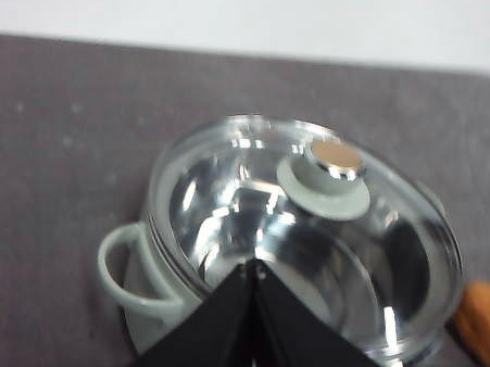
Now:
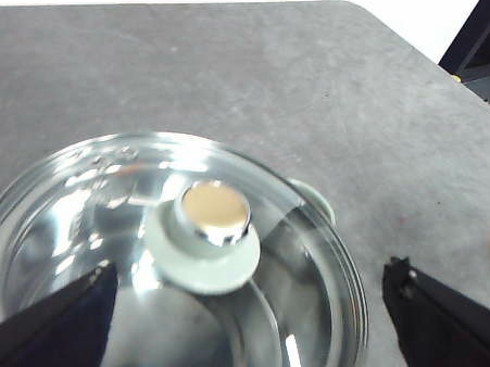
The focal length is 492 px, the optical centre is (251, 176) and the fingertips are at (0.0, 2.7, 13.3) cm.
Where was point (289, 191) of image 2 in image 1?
[398, 178]
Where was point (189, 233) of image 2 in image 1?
[315, 168]
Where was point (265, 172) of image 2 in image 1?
[380, 161]
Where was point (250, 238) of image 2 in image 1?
[361, 188]
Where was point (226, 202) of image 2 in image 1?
[345, 154]
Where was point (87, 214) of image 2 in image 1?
[233, 181]
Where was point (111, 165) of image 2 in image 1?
[256, 139]
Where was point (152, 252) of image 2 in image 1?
[284, 187]
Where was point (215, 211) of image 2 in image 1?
[336, 157]
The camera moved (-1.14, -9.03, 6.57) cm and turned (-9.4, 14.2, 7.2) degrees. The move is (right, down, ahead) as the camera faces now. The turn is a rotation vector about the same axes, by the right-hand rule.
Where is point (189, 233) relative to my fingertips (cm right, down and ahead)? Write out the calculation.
Match in image 1: (315, 168)
Lens distortion: small
Corrected for the turn = (315, 168) rotated by (9.4, -14.2, -7.2) degrees = (186, 86)
Parallax in y = 86 - 233 = -147 px
Pixels from centre = 86 - 176 = -90 px
Depth = (focal length * move down - pixels from centre * move ahead) / parallax = (492 * (-9.03) - (-90) * 6.57) / (-147) = (-4442.76 - (-591.3)) / (-147) = -3851.46 / (-147) = 26.2 cm
Right of the camera = (x - centre x) * depth / focal length = (189 - 251) * 26.2 / 492 = -3.3 cm
Down from the camera = (y - centre y) * depth / focal length = (233 - 176) * 26.2 / 492 = 3.0 cm
Offset = (right, down, depth) - fingertips = (-3.3, 3.0, 26.2) - (0.0, 2.7, 13.3) = (-3.3, 0.3, 12.9) cm
Would the fingertips close on that exact spot? no
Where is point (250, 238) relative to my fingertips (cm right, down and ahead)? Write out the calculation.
Match in image 1: (361, 188)
Lens distortion: small
Corrected for the turn = (361, 188) rotated by (9.4, -14.2, -7.2) degrees = (233, 101)
Parallax in y = 101 - 238 = -137 px
Pixels from centre = 101 - 176 = -75 px
Depth = (focal length * move down - pixels from centre * move ahead) / parallax = (492 * (-9.03) - (-75) * 6.57) / (-137) = (-4442.76 - (-492.75)) / (-137) = -3950.01 / (-137) = 28.8 cm
Right of the camera = (x - centre x) * depth / focal length = (250 - 251) * 28.8 / 492 = -0.1 cm
Down from the camera = (y - centre y) * depth / focal length = (238 - 176) * 28.8 / 492 = 3.6 cm
Offset = (right, down, depth) - fingertips = (-0.1, 3.6, 28.8) - (0.0, 2.7, 13.3) = (-0.1, 0.9, 15.5) cm
Would the fingertips close on that exact spot? no
